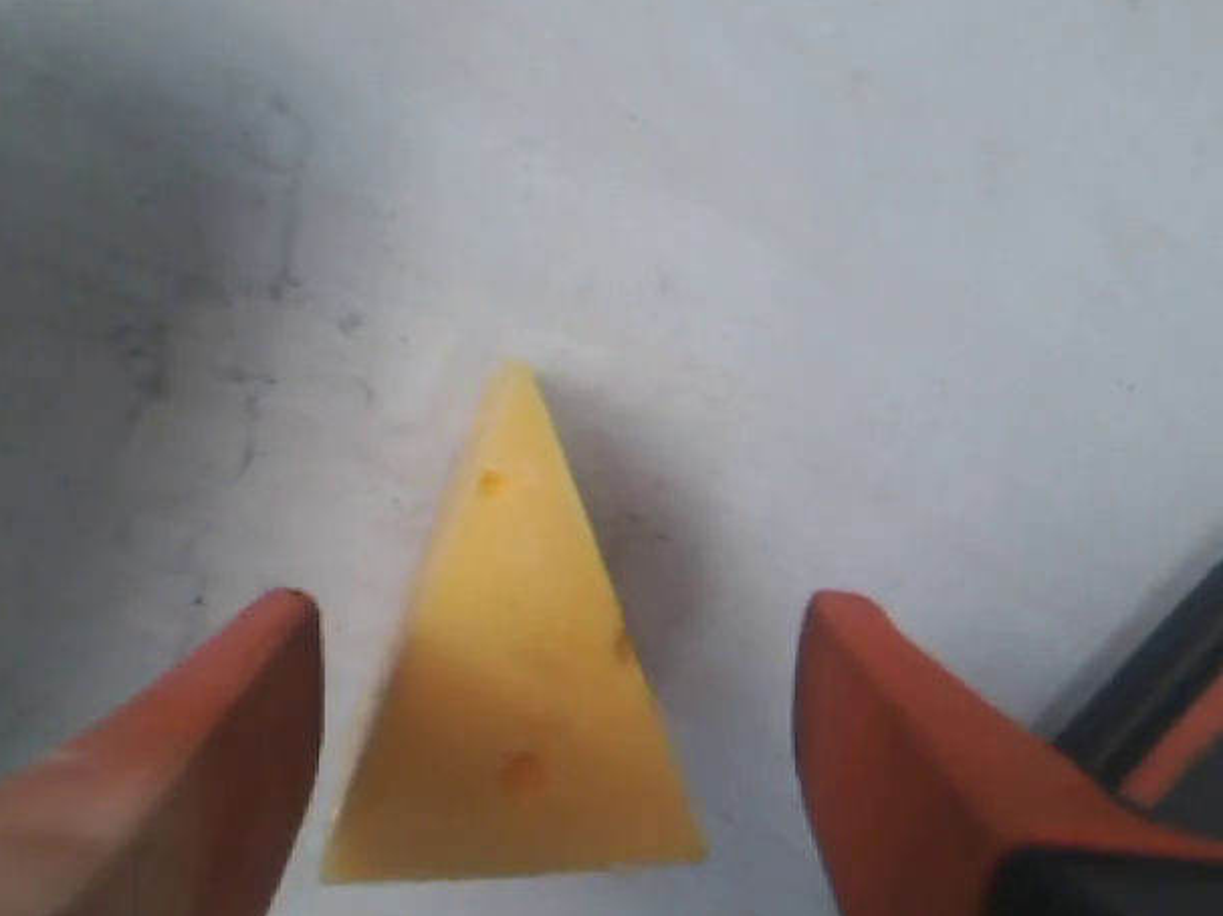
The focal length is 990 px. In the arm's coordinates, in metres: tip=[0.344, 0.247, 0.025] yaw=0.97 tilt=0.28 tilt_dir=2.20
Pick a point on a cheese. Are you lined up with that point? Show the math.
Cheese: pixel (517, 759)
Where the gripper would land: (564, 645)
Gap right in the picture ~ -0.005 m
Gap up in the picture ~ -0.014 m
Picture right, in the arm's axes = (cos(yaw), sin(yaw)) = (cos(0.97), sin(0.97)) = (0.565, 0.825)
Picture up, in the arm's axes = (-sin(yaw), cos(yaw)) = (-0.825, 0.565)
Move = gap right * picture right + gap up * picture up = -0.005 * (0.565, 0.825) + (-0.014) * (-0.825, 0.565) = (0.009, -0.012) m
New position = tip + move = (0.344, 0.247) + (0.009, -0.012) = (0.353, 0.235) m
Length of the move = sqrt(0.009**2 + (-0.012)**2) = 0.015 m
Lined up (within 0.02 m)? 0.015 < 0.02, so yes
